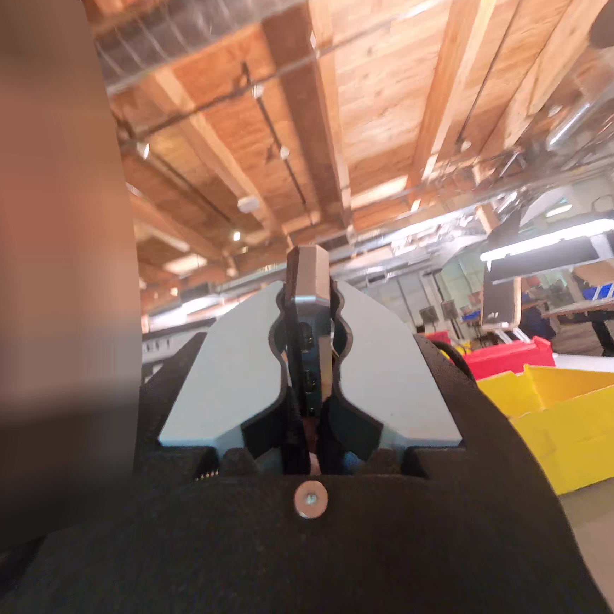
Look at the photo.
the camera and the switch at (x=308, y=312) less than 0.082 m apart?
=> No
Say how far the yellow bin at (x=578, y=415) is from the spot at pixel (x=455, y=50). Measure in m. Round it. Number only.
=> 3.4
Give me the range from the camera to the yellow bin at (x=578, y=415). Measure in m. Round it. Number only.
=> 0.3
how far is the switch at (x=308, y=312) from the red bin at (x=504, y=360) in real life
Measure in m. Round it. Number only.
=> 0.9
